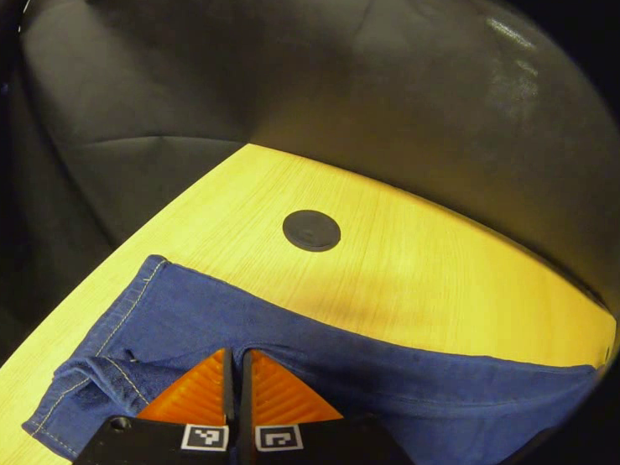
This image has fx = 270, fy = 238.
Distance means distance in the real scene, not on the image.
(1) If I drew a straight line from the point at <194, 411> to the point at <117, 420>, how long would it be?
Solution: 2.9 centimeters
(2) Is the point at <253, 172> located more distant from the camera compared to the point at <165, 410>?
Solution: Yes
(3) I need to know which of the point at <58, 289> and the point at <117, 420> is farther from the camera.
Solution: The point at <58, 289>
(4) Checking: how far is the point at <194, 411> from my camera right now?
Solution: 6.8 centimeters
